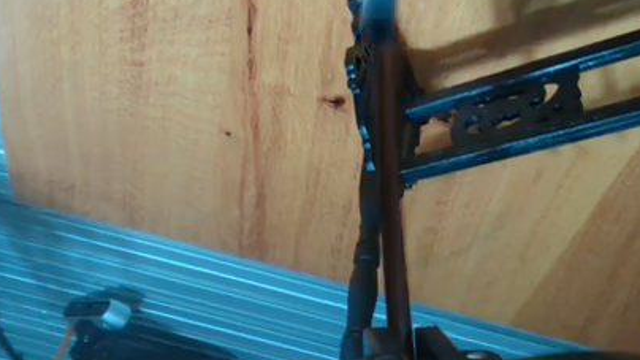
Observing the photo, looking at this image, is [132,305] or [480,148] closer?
[480,148]

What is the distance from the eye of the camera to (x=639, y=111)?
0.31 m

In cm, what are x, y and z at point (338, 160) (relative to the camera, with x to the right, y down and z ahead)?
(1.3, -1.4, 52.4)

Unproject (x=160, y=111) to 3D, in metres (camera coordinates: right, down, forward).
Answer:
(-0.116, -0.050, 0.515)

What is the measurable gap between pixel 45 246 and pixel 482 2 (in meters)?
0.45

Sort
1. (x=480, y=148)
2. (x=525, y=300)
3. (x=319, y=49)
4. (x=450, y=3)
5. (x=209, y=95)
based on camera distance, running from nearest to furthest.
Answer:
(x=480, y=148)
(x=450, y=3)
(x=319, y=49)
(x=209, y=95)
(x=525, y=300)

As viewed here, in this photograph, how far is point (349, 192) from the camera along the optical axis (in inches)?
21.45

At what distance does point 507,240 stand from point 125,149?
0.990 ft

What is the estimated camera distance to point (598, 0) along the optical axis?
0.41 m

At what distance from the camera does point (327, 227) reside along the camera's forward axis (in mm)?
576

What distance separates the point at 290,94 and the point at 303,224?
5.14 inches

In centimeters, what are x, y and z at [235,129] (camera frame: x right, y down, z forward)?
(-6.1, -3.7, 51.6)

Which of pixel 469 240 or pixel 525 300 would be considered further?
pixel 525 300

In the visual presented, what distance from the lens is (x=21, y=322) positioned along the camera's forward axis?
756mm

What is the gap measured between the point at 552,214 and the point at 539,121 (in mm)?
211

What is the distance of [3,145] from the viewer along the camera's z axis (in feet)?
1.85

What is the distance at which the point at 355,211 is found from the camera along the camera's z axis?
557 millimetres

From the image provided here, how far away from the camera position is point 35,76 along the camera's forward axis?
0.51m

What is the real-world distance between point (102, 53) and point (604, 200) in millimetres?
364

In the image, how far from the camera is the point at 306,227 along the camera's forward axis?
57.9cm

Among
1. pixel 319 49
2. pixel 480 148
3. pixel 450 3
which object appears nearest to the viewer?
pixel 480 148

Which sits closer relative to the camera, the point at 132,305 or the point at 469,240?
the point at 469,240

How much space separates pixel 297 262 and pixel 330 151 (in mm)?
134
